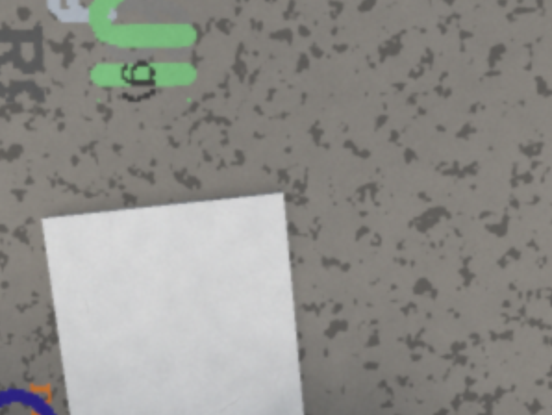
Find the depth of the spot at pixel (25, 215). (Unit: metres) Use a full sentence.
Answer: The spot at pixel (25, 215) sits 0.181 m from the camera.
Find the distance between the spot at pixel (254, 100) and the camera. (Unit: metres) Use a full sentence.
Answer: Judging by eye, the spot at pixel (254, 100) is 0.180 m from the camera.
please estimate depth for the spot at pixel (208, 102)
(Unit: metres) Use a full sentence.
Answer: Along the camera's viewing axis, the spot at pixel (208, 102) is 0.180 m out.
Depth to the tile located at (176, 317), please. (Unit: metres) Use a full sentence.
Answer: The tile located at (176, 317) appears at a camera distance of 0.181 m.
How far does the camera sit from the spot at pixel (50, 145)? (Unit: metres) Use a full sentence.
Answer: The estimated depth of the spot at pixel (50, 145) from the camera is 0.179 m.
